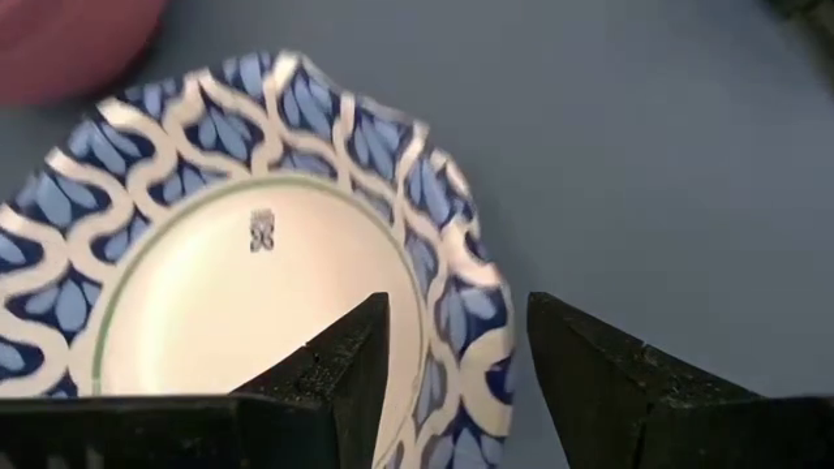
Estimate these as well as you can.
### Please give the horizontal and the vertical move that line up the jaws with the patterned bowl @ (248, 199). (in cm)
8 cm to the left, then 1 cm up

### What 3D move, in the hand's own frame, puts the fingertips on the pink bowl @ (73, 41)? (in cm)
15 cm to the left, then 7 cm up, then 9 cm forward

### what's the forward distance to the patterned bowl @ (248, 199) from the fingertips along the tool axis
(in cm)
Roughly 8 cm

